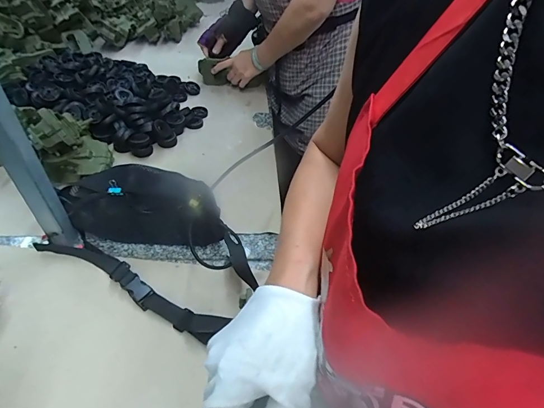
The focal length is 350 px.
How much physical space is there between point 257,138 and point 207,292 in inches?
17.42

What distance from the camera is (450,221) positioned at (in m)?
0.154

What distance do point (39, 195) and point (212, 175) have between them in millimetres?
351

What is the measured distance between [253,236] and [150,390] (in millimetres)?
289

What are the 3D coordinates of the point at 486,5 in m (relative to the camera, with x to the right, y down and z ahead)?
(0.096, -0.088, 0.154)

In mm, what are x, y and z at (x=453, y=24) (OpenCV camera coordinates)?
(88, -87, 168)

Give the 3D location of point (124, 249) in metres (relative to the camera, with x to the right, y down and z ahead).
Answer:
(-0.252, 0.078, 0.595)

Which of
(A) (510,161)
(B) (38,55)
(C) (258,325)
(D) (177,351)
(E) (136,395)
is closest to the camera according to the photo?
(A) (510,161)

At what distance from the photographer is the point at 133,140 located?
0.757 m

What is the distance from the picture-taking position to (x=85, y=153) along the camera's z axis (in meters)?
0.651

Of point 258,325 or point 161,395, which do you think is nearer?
point 258,325

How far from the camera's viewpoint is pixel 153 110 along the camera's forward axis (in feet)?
2.620

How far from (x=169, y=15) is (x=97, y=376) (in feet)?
3.730

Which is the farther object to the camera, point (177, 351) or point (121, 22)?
point (121, 22)

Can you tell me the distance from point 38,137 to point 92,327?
341 millimetres

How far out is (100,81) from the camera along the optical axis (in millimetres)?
848

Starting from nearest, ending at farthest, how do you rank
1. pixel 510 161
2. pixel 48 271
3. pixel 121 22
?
pixel 510 161, pixel 48 271, pixel 121 22

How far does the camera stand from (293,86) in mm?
961

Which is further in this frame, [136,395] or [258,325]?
[136,395]

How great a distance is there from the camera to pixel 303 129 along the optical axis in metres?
1.012

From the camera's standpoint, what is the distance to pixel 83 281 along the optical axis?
0.541 metres

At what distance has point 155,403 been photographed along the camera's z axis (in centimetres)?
43.3

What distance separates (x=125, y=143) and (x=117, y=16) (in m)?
0.662
